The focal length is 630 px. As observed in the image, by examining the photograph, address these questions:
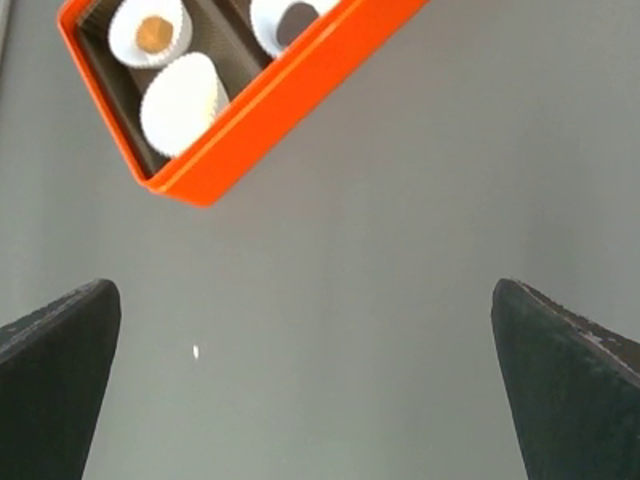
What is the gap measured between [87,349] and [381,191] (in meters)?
0.284

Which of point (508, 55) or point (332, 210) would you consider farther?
point (332, 210)

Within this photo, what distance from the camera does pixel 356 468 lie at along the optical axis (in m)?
0.372

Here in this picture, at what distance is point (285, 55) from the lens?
14.69 inches

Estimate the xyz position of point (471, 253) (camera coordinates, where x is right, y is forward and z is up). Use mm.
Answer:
(87, 360, -7)

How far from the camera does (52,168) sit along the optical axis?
550 millimetres

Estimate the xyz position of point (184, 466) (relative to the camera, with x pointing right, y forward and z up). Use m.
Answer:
(-0.091, 0.430, -0.152)

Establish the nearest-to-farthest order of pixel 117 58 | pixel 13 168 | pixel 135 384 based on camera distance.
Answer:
1. pixel 135 384
2. pixel 117 58
3. pixel 13 168

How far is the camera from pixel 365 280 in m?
0.389

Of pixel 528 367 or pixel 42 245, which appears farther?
pixel 42 245

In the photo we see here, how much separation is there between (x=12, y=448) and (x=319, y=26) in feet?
1.044

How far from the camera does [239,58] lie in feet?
1.458

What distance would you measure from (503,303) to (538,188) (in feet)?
0.738

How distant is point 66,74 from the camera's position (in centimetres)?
56.4

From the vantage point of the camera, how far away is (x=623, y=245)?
1.060 feet

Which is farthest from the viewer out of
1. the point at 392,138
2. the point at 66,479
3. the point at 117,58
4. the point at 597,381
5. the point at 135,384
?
the point at 117,58

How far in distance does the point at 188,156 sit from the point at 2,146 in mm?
290

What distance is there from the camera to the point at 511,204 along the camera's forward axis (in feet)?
1.160

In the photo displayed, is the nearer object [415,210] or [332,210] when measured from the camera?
[415,210]

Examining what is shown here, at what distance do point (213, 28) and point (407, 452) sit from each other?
324 mm

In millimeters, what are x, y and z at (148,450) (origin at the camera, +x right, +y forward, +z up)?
(-121, 447, -147)

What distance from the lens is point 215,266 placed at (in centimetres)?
44.5

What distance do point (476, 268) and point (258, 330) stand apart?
150mm
